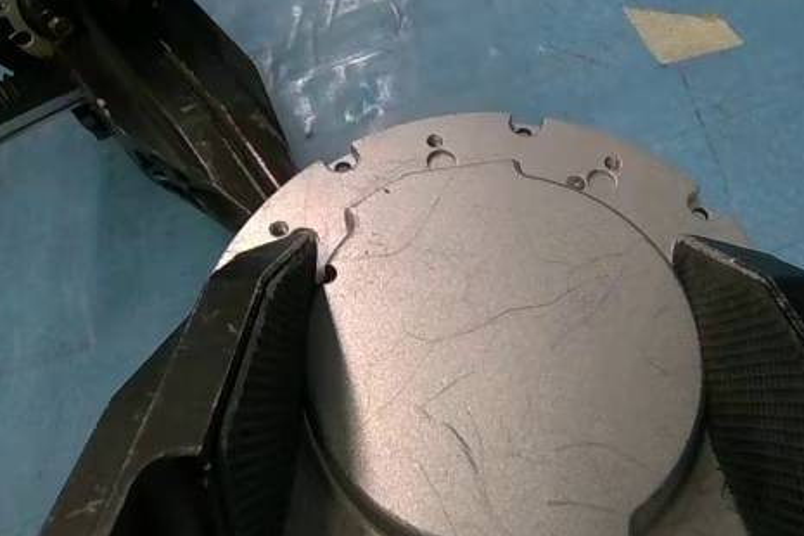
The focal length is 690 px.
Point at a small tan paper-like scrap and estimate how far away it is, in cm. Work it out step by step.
Position in the image: (676, 37)
Edges: (639, 34), (741, 44)
Apparent size = √((741 − 639)² + (44 − 34)²) = 102 px
Actual size ≈ 2.9 cm
Distance = focal length × actual size ÷ apparent size = 690 × 2.9 ÷ 102 = 19.6 cm
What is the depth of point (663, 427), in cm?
8.3
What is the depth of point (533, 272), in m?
0.10
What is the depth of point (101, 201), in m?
0.22
